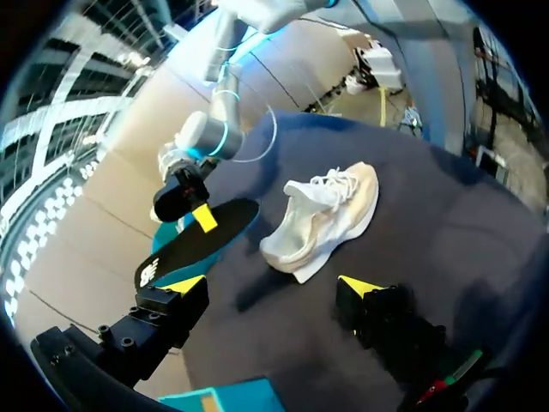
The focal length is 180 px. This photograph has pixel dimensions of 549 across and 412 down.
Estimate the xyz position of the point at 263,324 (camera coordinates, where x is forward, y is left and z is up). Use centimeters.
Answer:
(35.2, 2.1, -25.6)

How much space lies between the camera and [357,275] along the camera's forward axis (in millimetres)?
294

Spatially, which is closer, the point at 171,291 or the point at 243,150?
the point at 171,291

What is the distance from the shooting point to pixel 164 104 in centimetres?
168.4

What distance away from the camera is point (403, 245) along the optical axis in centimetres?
26.3

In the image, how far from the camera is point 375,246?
0.981 feet

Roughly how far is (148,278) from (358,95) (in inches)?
101.70

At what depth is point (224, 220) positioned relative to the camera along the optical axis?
256 millimetres

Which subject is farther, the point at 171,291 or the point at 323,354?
the point at 323,354

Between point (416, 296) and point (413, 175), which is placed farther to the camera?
point (413, 175)

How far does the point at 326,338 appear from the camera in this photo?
0.852ft

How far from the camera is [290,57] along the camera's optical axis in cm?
167.4

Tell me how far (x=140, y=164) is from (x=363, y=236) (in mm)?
2793

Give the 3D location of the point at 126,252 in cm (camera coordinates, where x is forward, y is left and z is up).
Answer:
(162.6, 177.4, -51.5)

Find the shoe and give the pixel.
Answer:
(322, 215)

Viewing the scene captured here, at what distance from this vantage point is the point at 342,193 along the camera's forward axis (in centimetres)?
30.6

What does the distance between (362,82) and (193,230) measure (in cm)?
257.9

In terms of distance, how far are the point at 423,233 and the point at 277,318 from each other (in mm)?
340
